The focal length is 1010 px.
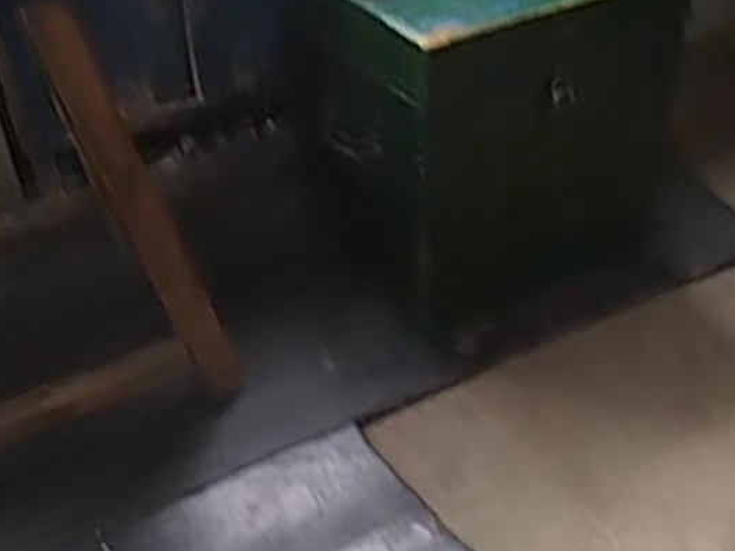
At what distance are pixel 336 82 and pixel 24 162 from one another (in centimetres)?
47.3

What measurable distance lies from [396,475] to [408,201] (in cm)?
28.1

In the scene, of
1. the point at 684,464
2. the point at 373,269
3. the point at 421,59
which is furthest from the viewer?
the point at 373,269

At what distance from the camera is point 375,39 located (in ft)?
3.171

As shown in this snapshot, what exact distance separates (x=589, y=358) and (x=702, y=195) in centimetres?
29.9

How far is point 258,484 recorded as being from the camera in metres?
0.994

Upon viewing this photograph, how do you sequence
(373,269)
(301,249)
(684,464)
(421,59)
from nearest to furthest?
(421,59)
(684,464)
(373,269)
(301,249)

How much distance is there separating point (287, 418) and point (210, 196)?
503 millimetres

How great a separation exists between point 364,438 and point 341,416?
0.136ft

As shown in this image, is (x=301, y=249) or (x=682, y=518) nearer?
(x=682, y=518)

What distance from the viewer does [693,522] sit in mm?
967

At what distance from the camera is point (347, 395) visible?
3.578 ft

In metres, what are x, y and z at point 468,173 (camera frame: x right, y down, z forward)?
(0.102, -0.103, 1.013)

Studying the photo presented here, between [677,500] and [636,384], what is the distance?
16.3 cm

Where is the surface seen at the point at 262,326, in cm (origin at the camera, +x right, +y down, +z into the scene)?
(-11.7, 5.7, 113.4)

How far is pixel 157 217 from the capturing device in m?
0.977

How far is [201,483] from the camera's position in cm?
100.5

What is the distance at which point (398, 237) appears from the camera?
3.556ft

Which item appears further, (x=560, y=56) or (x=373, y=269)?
(x=373, y=269)

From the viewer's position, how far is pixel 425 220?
1032 millimetres

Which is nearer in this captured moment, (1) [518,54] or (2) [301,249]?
(1) [518,54]

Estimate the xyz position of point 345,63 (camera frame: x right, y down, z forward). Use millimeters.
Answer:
(-21, -215, 1033)

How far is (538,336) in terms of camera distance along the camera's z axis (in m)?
1.139
